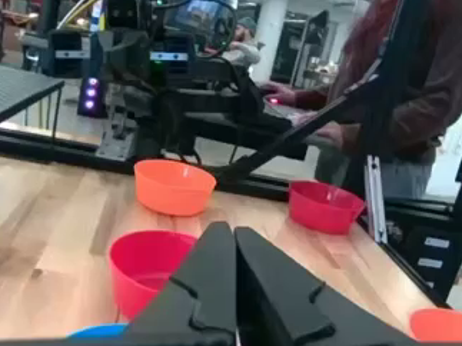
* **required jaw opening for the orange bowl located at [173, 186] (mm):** 97
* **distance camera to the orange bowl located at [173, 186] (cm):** 59.9
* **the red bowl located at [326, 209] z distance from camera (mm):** 656
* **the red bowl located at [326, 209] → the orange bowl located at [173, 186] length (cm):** 22.4
